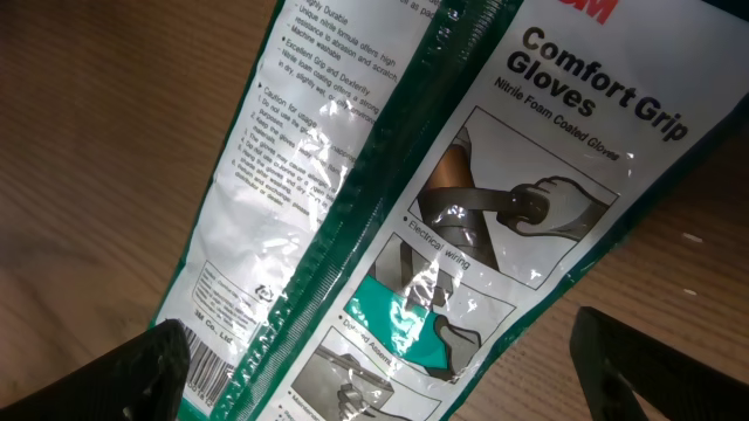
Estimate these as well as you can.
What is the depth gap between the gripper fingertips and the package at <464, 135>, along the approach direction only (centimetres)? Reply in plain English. For the fingertips to be even with the package at <464, 135>, the arm must advance 4.0 centimetres.
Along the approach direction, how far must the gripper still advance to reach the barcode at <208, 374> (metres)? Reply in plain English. The along-axis distance from the fingertips to the barcode at <208, 374> works out to 0.058 metres.
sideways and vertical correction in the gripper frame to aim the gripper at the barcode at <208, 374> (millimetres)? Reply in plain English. The sideways and vertical offset from the gripper's axis to the barcode at <208, 374> is 78 millimetres left and 76 millimetres down.
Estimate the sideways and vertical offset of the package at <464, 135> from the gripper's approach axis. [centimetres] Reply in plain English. The sideways and vertical offset from the gripper's axis to the package at <464, 135> is 2.8 centimetres right and 4.4 centimetres up.
